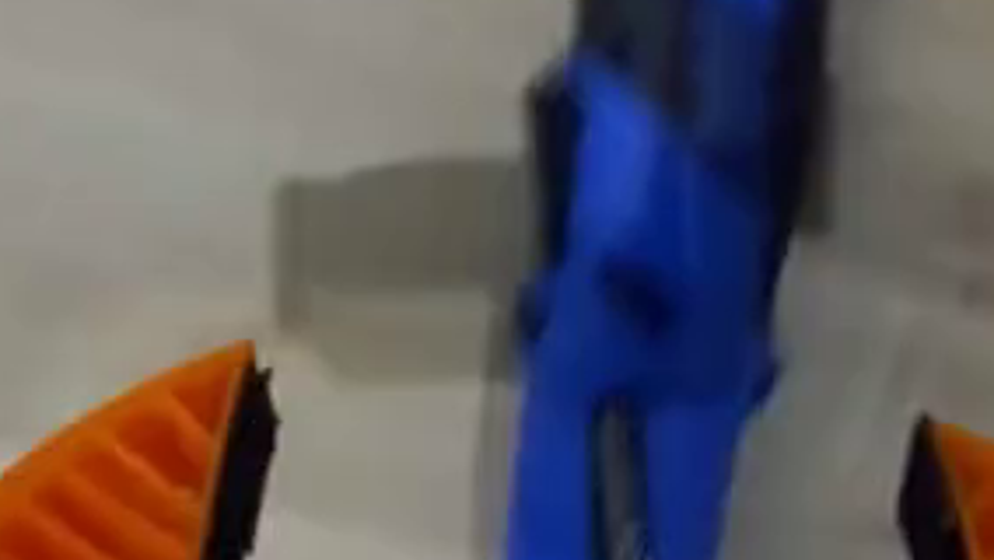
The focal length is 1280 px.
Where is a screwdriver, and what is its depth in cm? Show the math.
Position in the image: (645, 306)
Opposite edges: (528, 285), (775, 306)
Apparent size = √((775 - 528)² + (306 - 285)²) = 248 px
Physical size ≈ 4.9 cm
Depth = focal length · physical size / apparent size = 1280 · 4.9 / 248 = 25.3 cm
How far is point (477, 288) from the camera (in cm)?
28.5
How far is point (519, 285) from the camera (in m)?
0.284
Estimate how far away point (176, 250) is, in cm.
27.9
